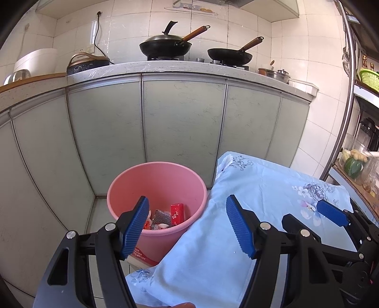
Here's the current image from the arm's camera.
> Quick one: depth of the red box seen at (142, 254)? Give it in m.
0.373 meters.
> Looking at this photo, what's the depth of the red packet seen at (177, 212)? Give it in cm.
38.1 centimeters.
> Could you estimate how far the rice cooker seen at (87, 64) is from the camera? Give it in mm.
508 millimeters.
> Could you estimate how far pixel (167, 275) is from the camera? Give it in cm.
16.3 centimeters.
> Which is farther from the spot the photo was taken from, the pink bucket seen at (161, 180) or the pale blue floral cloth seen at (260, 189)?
The pink bucket.
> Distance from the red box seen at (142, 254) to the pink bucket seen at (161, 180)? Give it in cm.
25.2 centimeters.
